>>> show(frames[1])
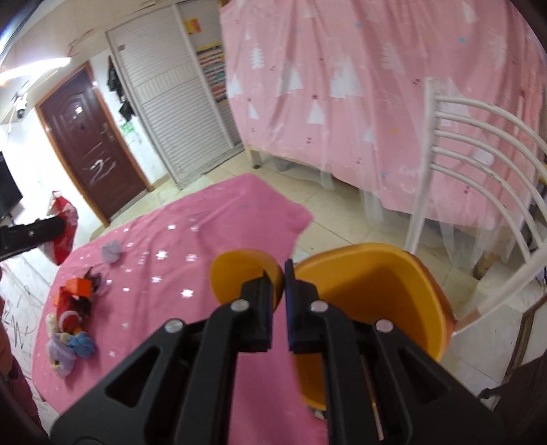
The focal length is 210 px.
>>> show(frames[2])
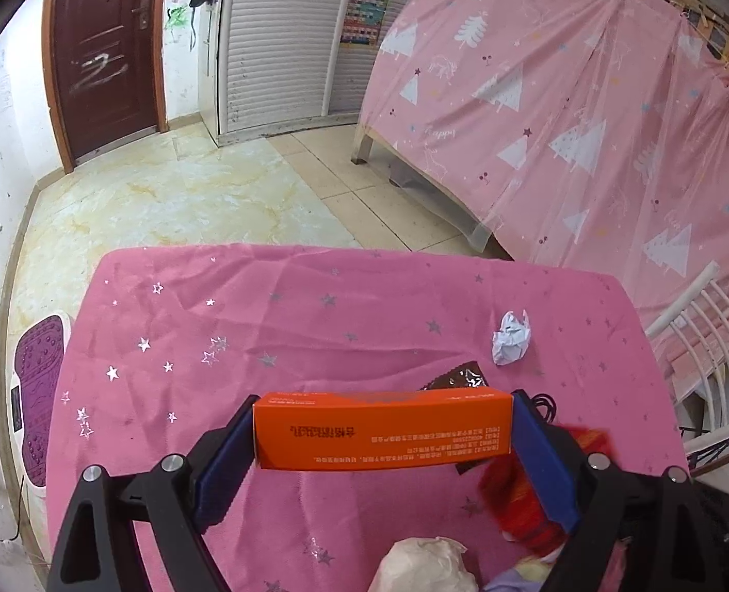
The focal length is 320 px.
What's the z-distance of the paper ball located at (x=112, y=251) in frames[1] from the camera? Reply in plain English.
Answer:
It's 25.2 cm away.
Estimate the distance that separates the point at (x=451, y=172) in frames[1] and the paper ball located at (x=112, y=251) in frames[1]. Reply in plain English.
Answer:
It's about 61.5 cm.
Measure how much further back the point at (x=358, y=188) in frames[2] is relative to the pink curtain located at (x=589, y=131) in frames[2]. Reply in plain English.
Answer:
Looks like 82.9 cm.
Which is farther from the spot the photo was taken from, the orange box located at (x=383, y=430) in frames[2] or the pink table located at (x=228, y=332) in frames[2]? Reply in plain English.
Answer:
The pink table is the more distant one.
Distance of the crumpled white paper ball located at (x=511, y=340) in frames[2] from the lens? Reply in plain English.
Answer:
Close to 20.3 cm.
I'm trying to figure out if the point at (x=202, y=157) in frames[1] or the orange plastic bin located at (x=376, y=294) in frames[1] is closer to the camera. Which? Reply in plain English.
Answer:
That would be the orange plastic bin located at (x=376, y=294) in frames[1].
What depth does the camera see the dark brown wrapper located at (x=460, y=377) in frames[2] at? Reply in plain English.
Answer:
It's roughly 19.0 cm from the lens.
